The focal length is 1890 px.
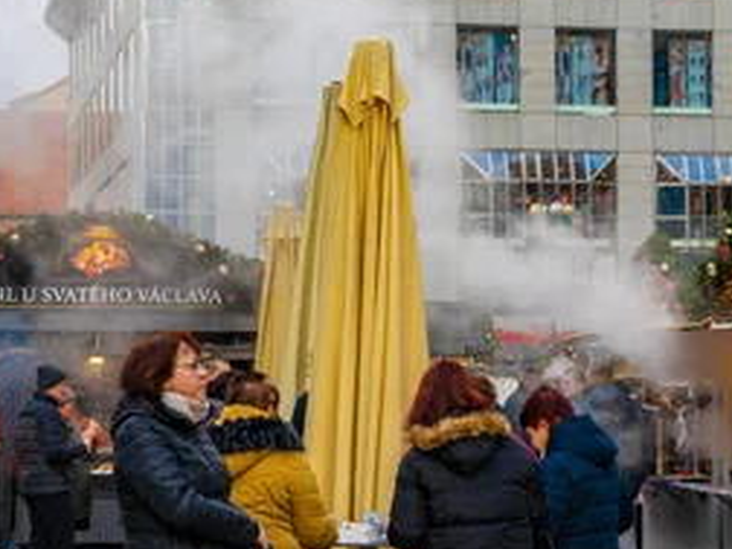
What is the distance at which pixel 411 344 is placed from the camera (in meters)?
8.46

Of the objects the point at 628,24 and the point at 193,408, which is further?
the point at 628,24

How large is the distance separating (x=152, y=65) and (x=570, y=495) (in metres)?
33.1

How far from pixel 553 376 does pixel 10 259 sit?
9357 millimetres

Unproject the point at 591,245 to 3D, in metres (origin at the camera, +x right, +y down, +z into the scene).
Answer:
(4.96, -0.64, 41.64)

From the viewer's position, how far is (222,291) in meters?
23.4

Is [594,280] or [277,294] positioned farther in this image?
[594,280]

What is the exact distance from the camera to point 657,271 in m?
18.4

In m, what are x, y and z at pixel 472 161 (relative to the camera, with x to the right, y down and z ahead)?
(2.34, -2.49, 41.66)

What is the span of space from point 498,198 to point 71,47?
19.3m

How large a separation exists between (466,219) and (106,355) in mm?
18875

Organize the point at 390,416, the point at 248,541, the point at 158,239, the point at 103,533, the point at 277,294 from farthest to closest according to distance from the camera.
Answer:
the point at 158,239
the point at 103,533
the point at 277,294
the point at 390,416
the point at 248,541

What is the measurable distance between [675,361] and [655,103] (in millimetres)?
24176

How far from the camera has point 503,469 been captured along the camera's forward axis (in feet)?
24.8

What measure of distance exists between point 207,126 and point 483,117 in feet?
20.0

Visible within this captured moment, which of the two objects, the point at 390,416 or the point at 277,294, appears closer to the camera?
the point at 390,416

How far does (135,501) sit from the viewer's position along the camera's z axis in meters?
6.71

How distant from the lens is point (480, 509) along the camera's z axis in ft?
24.6

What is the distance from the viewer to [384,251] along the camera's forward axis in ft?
28.0

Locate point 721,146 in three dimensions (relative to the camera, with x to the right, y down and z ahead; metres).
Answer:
(7.97, -2.86, 42.35)

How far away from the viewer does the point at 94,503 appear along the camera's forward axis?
1975 cm

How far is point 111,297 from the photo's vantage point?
22935 mm

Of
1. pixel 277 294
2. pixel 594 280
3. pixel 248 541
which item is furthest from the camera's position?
pixel 594 280
